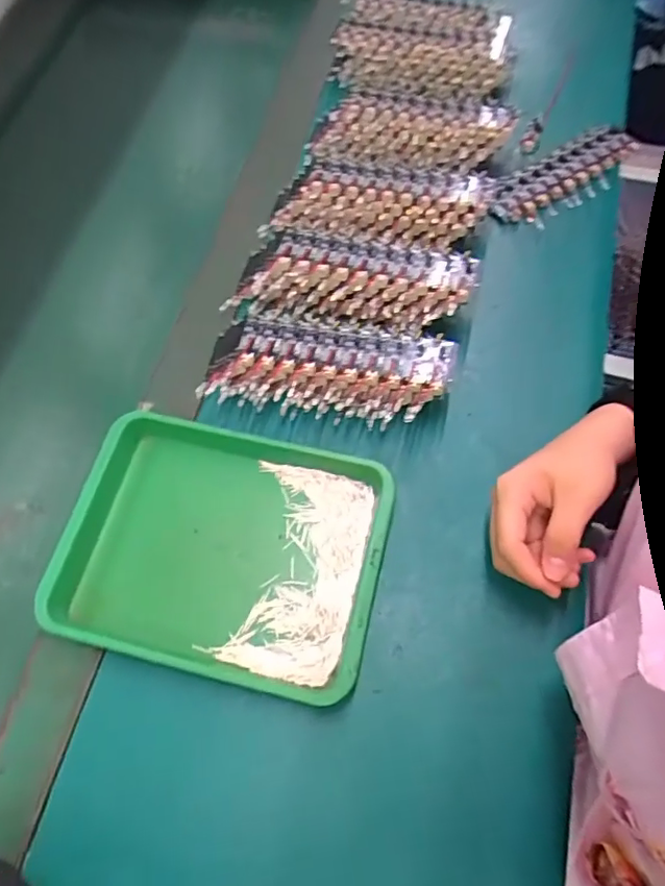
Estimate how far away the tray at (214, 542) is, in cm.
41.7
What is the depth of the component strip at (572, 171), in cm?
54.6
